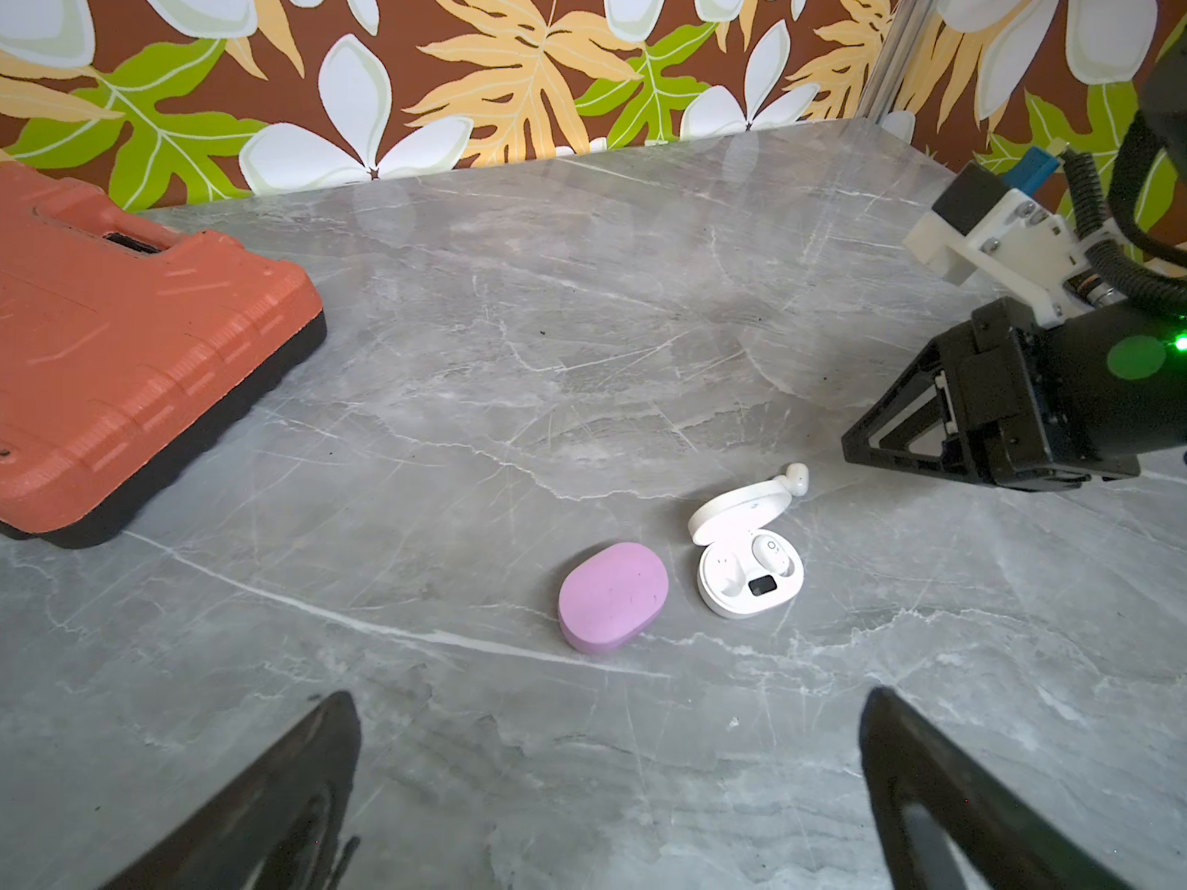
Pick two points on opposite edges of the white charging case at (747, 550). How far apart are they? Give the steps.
True size ≈ 5.1 cm
Edges: (700, 558), (789, 543)
Size in pixels = √((789 − 700)² + (558 − 543)²) = 90 px
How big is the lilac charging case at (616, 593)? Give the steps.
True size ≈ 6.0 cm
Edges: (563, 632), (661, 561)
Size in pixels = √((661 − 563)² + (632 − 561)²) = 121 px
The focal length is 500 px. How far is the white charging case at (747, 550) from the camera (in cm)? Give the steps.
Depth = focal length × true size / size in pixels = 500 × 5.1 / 90 = 28.3 cm
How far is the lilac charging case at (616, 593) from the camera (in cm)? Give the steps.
Depth = focal length × true size / size in pixels = 500 × 6.0 / 121 = 24.8 cm
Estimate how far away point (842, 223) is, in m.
0.547
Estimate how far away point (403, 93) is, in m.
0.502
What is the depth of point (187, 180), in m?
0.473
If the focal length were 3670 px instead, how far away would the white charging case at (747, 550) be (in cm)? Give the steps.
Depth = focal length × true size / size in pixels = 3670 × 5.1 / 90 = 208.0 cm
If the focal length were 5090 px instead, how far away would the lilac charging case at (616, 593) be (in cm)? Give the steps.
Depth = focal length × true size / size in pixels = 5090 × 6.0 / 121 = 252.4 cm
